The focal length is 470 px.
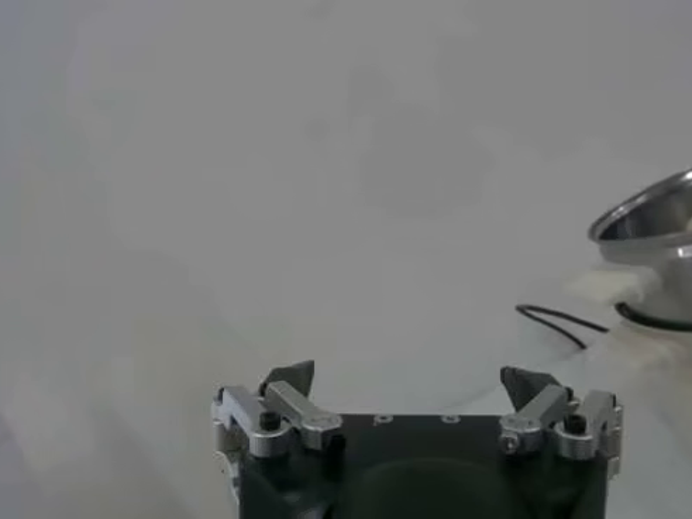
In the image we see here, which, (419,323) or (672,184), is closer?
(672,184)

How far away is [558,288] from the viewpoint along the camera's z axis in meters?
0.674

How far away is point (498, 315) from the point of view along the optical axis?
677 millimetres

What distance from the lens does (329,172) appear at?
2.171ft

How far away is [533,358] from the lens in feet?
2.237

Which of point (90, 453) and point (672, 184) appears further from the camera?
point (90, 453)

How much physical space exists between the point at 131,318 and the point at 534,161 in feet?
2.025

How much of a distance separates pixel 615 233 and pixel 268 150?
1.478 ft

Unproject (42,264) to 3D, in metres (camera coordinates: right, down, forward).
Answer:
(-0.411, 0.007, 0.664)

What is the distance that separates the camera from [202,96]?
65.3 centimetres

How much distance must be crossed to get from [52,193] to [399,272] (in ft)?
1.594

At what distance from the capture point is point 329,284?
0.673 metres

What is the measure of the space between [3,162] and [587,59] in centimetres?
82.1

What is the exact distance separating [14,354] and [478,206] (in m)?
0.680

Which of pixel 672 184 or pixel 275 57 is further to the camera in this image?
pixel 275 57

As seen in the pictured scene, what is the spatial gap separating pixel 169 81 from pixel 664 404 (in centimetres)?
68.4

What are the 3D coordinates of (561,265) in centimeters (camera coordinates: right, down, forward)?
(32.3, 0.9, 67.1)

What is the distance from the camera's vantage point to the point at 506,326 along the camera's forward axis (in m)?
0.678

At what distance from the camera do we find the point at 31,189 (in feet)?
2.155

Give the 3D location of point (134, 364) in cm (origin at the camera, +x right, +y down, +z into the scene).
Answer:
(-29.7, 14.8, 67.6)

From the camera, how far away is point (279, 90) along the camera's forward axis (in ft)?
2.144
